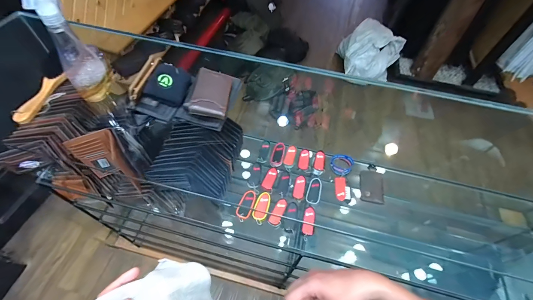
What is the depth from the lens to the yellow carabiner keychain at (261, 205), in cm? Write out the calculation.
Edge pixels: (266, 191), (257, 221)
Real span parallel to the image plane: about 8.8 cm
Apparent span = sqrt((266 - 257)^2 + (221 - 191)^2) = 31 px
Focal length: about 250 px
Depth = focal length * real span / apparent span = 250 * 8.8 / 31 = 71.0 cm
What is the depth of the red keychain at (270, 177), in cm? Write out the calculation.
Edge pixels: (274, 167), (265, 190)
Real span parallel to the image plane: about 7.5 cm
Apparent span = sqrt((274 - 265)^2 + (190 - 167)^2) = 25 px
Depth = focal length * real span / apparent span = 250 * 7.5 / 25 = 75.0 cm
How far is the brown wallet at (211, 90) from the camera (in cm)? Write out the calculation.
Edge pixels: (213, 70), (202, 116)
Real span parallel to the image plane: about 9.4 cm
Apparent span = sqrt((213 - 202)^2 + (116 - 70)^2) = 47 px
Depth = focal length * real span / apparent span = 250 * 9.4 / 47 = 50.0 cm
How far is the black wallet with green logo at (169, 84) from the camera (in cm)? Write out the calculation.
Edge pixels: (148, 78), (187, 94)
Real span parallel to the image plane: about 8.7 cm
Apparent span = sqrt((187 - 148)^2 + (94 - 78)^2) = 42 px
Depth = focal length * real span / apparent span = 250 * 8.7 / 42 = 51.8 cm
